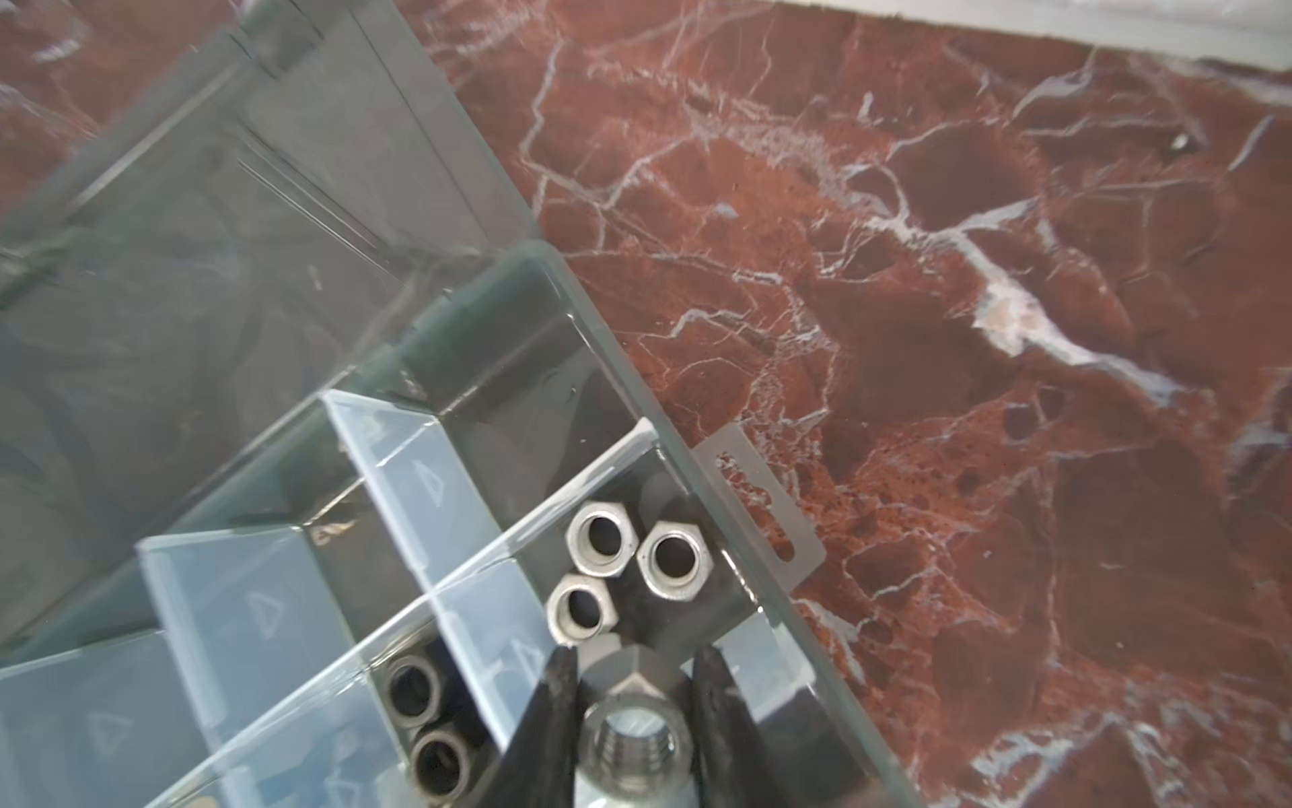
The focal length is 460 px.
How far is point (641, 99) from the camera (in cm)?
19.2
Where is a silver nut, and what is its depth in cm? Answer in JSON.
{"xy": [675, 559], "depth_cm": 16.3}
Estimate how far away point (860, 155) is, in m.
0.175
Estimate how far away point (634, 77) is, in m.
0.194
